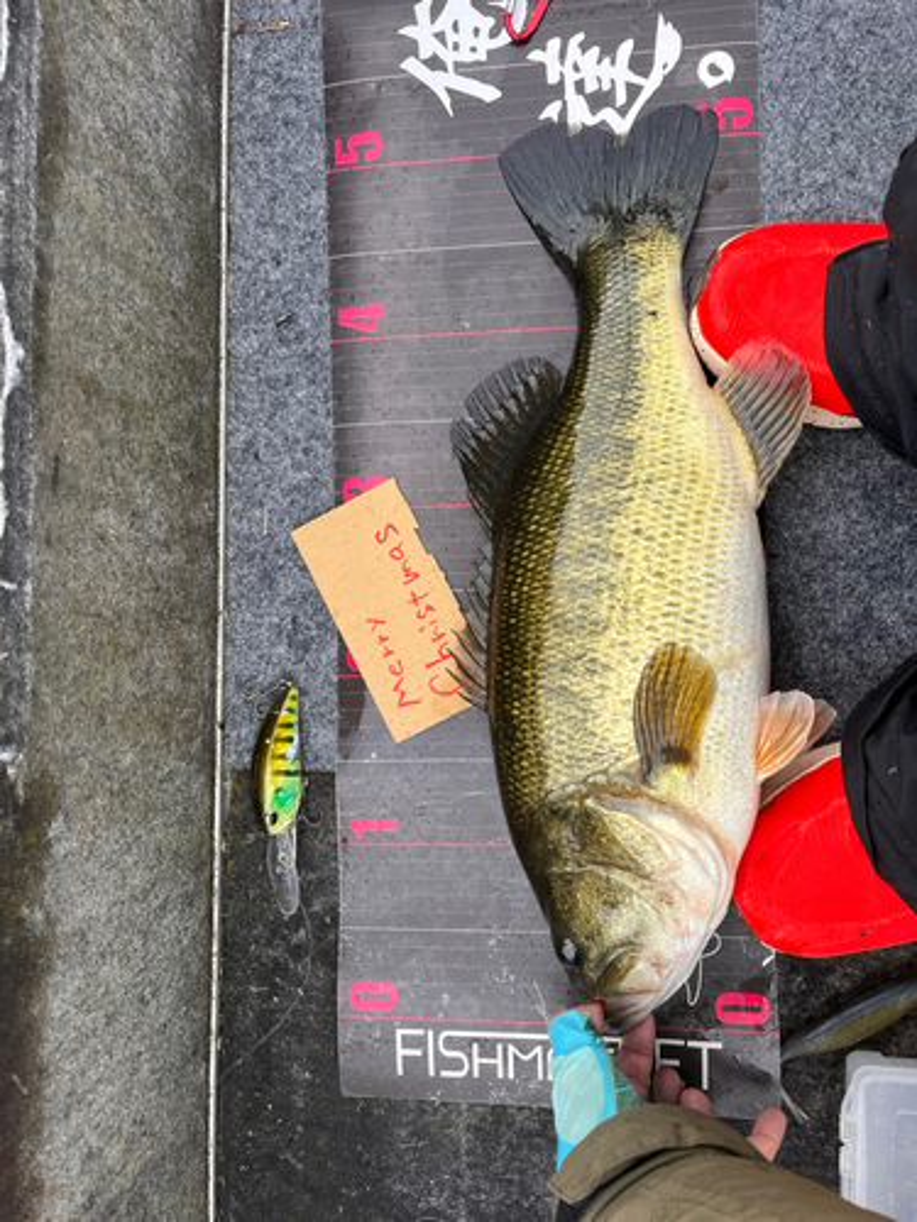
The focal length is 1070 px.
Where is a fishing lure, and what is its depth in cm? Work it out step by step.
Location: (279, 793)
Edges: (282, 687), (284, 915)
Span in the image = sqrt((284 - 282)**2 + (915 - 687)**2) = 228 px
Real span ~ 13.1 cm
Distance from the camera = focal length * real span / span in the image = 1070 * 13.1 / 228 = 61.5 cm
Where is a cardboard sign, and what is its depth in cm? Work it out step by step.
Location: (387, 607)
Edges: (350, 502), (434, 724)
Span in the image = sqrt((434 - 350)**2 + (724 - 502)**2) = 237 px
Real span ~ 13.8 cm
Distance from the camera = focal length * real span / span in the image = 1070 * 13.8 / 237 = 62.3 cm
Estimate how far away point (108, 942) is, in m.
0.556
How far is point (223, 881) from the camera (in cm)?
63.8
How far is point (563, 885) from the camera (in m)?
0.506
